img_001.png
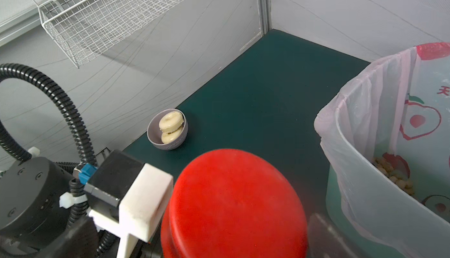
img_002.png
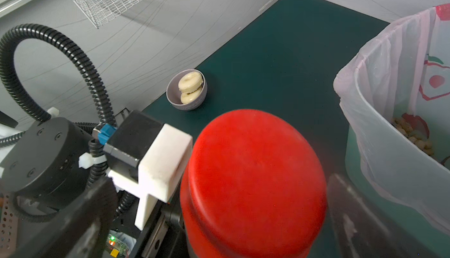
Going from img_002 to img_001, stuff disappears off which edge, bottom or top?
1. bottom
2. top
1
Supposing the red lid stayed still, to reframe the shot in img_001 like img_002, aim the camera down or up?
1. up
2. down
2
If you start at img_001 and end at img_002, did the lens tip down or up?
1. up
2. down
2
